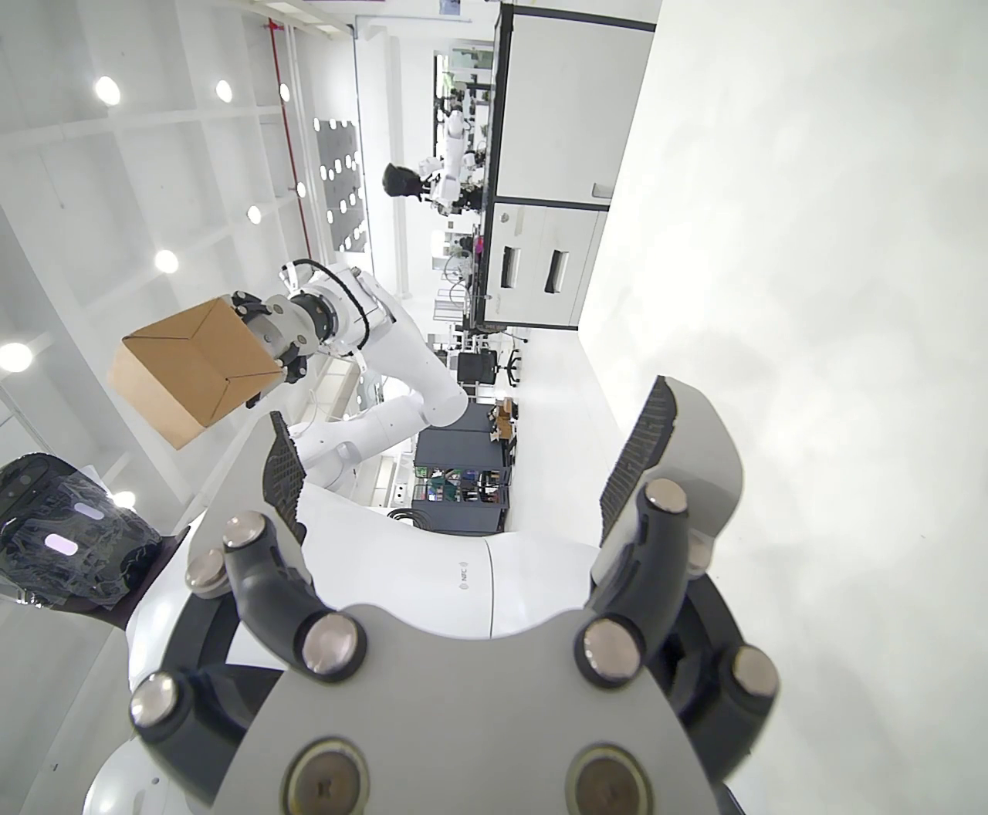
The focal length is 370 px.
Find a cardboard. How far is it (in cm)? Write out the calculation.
Pixel: (187, 369)
Edges: (157, 322), (223, 416)
Size in pixels = sqrt((223 - 157)^2 + (416 - 322)^2) = 115 px
Physical size: about 8.2 cm
Depth = focal length * physical size / size in pixels = 370 * 8.2 / 115 = 26.4 cm
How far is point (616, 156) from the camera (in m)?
0.85
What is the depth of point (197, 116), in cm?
396.6
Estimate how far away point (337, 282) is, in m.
0.48
